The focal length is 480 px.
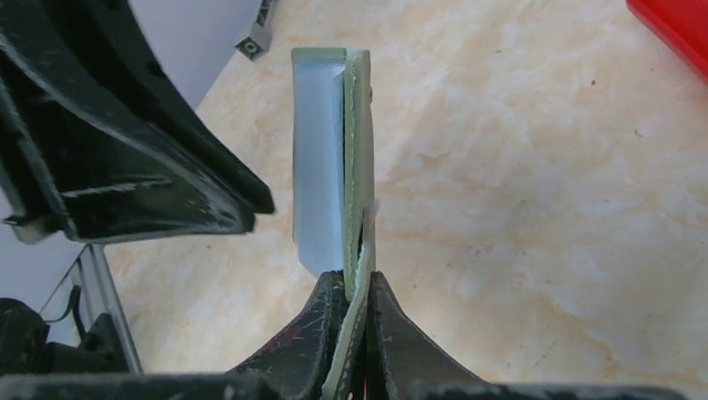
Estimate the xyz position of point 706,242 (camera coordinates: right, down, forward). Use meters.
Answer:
(0.155, 0.019, 0.202)

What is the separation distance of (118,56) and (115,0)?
2.8cm

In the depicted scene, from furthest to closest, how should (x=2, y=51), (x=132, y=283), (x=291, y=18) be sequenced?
(x=291, y=18), (x=132, y=283), (x=2, y=51)

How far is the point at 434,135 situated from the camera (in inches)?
13.66

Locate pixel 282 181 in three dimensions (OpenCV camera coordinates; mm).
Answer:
(-67, -17, 454)

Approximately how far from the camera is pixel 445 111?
352 millimetres

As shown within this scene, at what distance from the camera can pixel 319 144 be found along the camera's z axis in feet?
0.620

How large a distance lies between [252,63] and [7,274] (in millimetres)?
466

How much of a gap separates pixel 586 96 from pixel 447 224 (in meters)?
0.112

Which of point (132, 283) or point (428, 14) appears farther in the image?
point (132, 283)

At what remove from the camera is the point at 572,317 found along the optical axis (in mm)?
225

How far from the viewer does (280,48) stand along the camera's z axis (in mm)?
598

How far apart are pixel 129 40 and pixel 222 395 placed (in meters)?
0.214

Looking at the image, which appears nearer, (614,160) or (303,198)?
(303,198)

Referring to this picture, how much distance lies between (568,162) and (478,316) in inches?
3.93

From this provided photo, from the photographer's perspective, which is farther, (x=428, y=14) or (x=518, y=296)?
(x=428, y=14)

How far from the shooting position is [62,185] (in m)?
0.201

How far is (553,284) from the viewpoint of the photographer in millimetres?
239

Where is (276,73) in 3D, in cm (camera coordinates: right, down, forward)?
(-9.2, -14.9, 57.5)

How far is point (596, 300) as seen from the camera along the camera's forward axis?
221mm

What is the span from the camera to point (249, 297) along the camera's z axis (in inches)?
15.99

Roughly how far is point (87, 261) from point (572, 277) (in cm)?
68.4

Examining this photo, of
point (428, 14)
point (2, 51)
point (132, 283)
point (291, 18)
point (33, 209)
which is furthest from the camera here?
point (291, 18)
